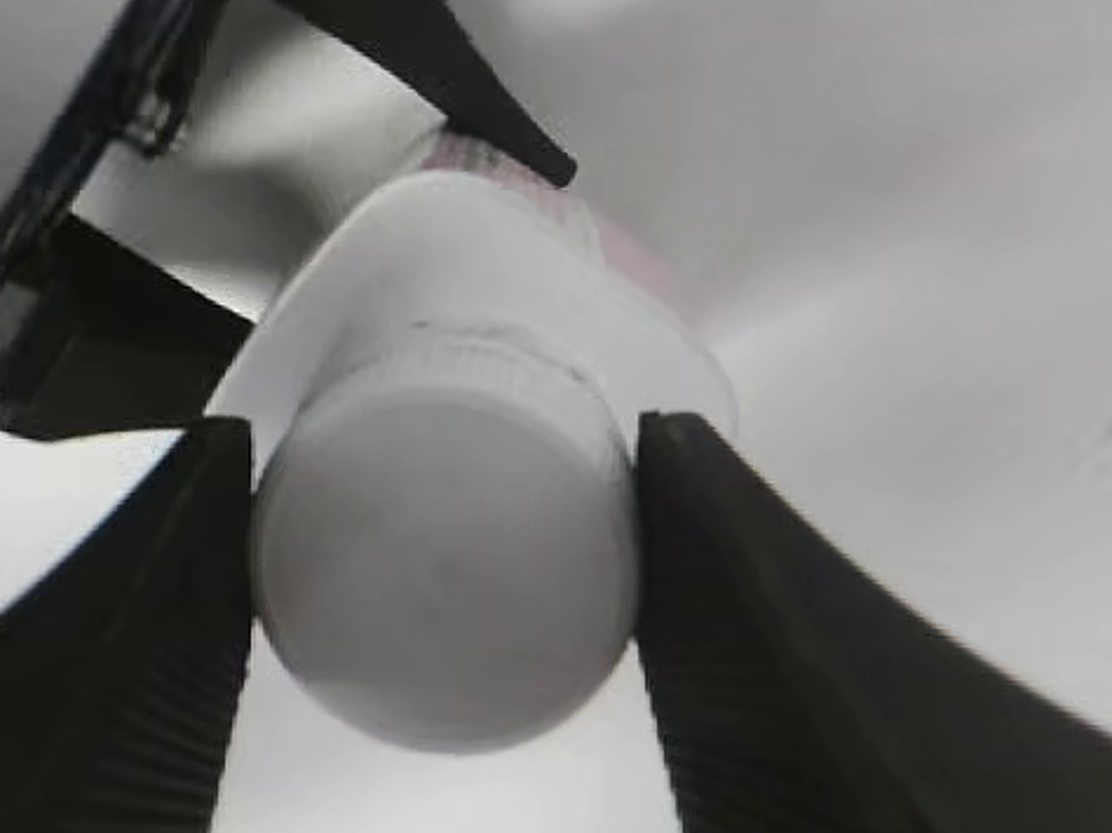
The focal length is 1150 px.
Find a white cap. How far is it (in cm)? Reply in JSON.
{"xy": [446, 531], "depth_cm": 10.8}
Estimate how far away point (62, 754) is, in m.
0.065
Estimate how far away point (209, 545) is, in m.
0.098
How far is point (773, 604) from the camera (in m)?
0.082
